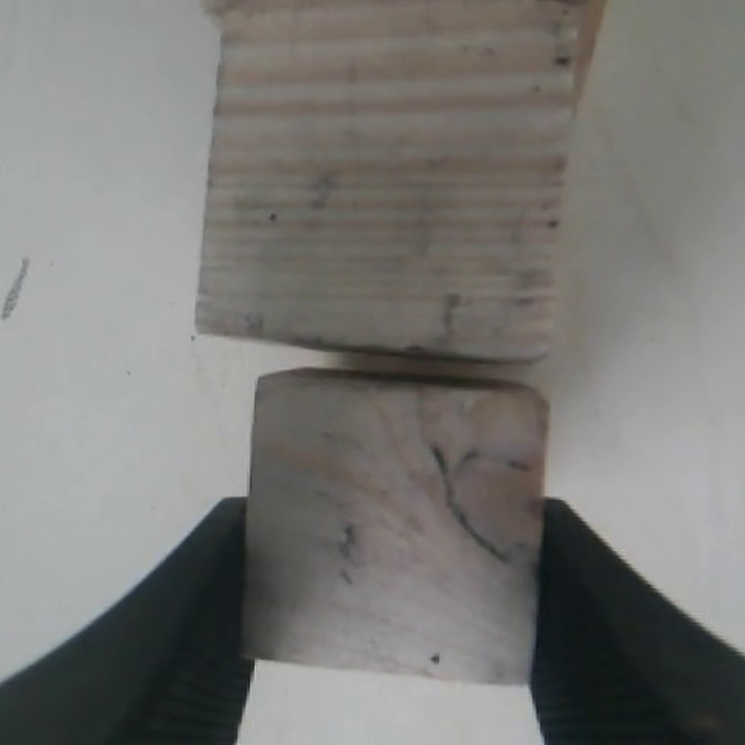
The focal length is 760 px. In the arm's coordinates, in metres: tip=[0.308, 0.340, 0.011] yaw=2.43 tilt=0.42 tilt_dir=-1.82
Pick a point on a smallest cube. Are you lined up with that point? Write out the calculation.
Smallest cube: at (393, 514)
Going straight down, the gripper lands at: (383, 544)
Offset right in the image ≈ 0.005 m
Offset up in the image ≈ 0.010 m
Image right, in the arm's axes = (cos(yaw), sin(yaw)) = (cos(2.43), sin(2.43)) = (-0.757, 0.653)
Image up, in the arm's axes = (-sin(yaw), cos(yaw)) = (-0.653, -0.757)
Move = offset right × image right + offset up × image up = 0.005 × (-0.757, 0.653) + 0.010 × (-0.653, -0.757) = (-0.010, -0.004) m
New position = tip + move = (0.308, 0.340) + (-0.010, -0.004) = (0.298, 0.336) m
Distance to move = √((-0.010)² + (-0.004)²) = 0.011 m
Lined up (within 0.02 m)? 0.011 < 0.02, so yes
